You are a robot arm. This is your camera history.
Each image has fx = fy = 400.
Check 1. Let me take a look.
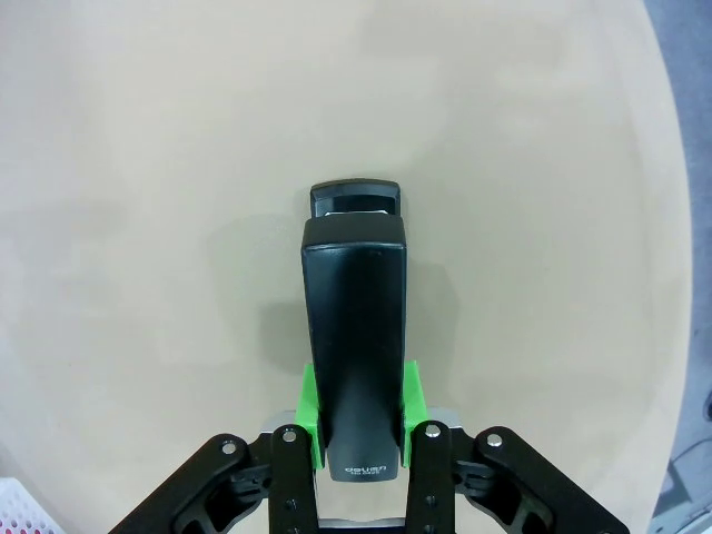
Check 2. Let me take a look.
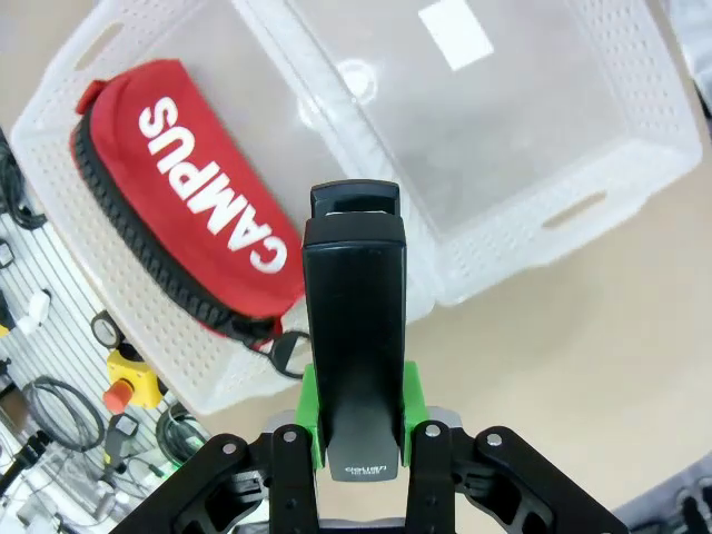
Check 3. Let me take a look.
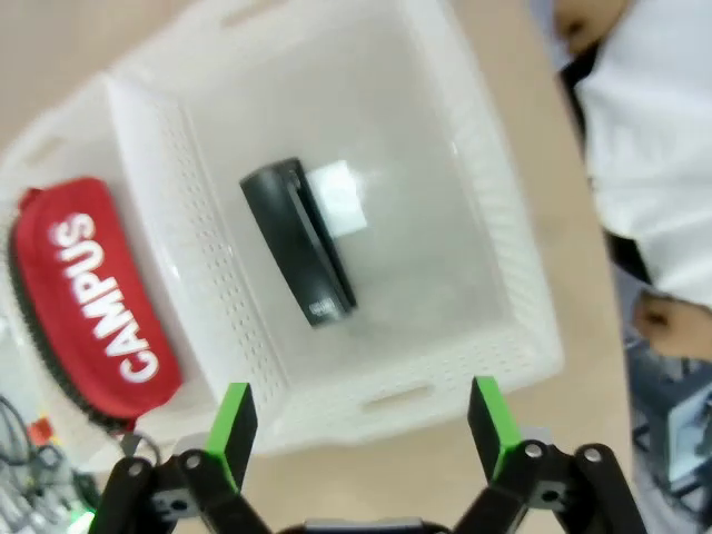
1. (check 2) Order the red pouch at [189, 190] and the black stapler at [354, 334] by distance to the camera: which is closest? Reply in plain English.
It looks like the black stapler is nearer.
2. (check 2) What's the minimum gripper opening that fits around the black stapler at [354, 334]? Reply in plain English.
It's about 2.5 centimetres across.
